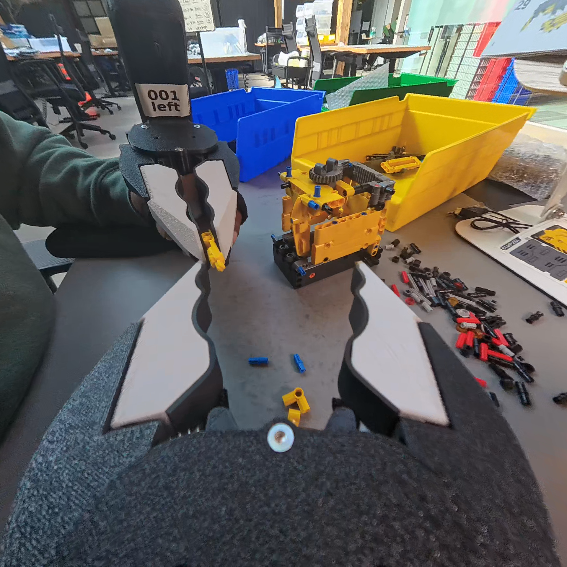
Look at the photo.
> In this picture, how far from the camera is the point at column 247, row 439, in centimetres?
5.1 cm
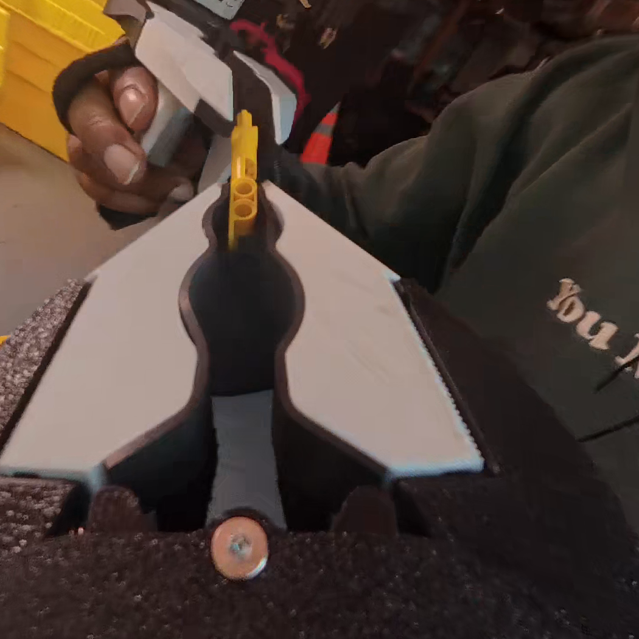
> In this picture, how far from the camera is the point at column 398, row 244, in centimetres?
41.5 cm
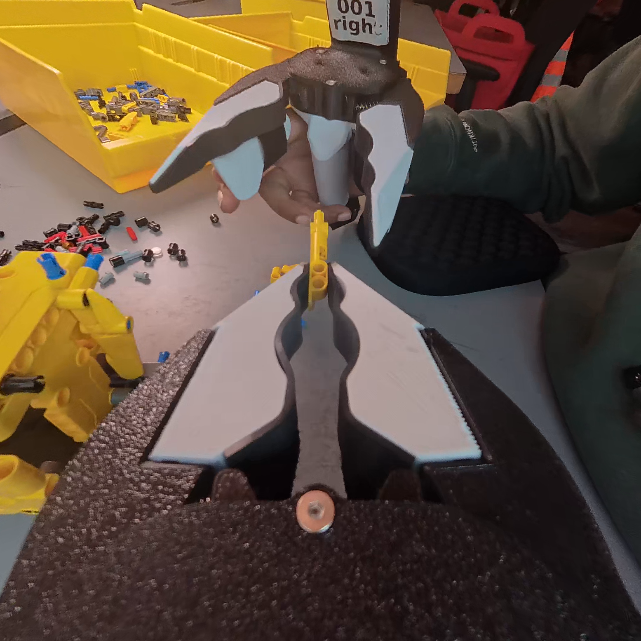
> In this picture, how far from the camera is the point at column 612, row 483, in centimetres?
17.7 cm
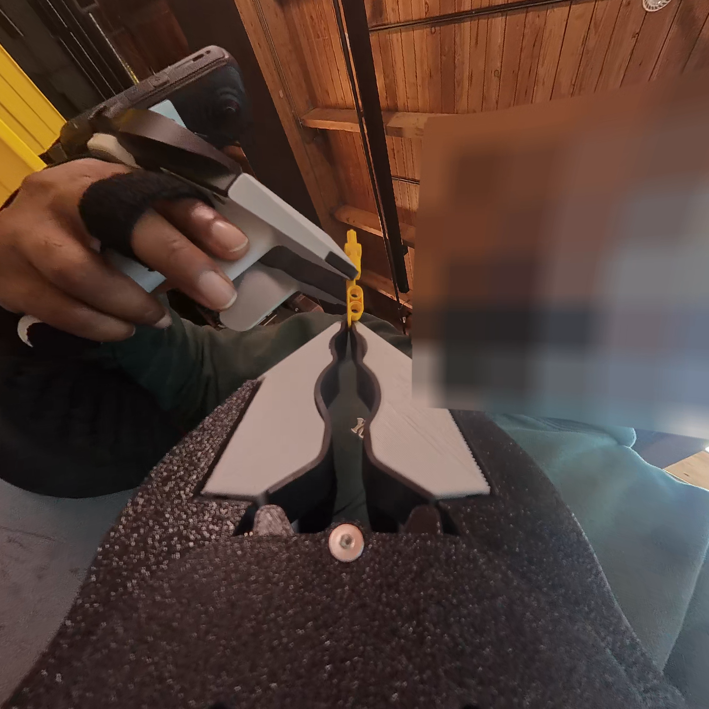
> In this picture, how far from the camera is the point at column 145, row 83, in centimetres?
17.3 cm
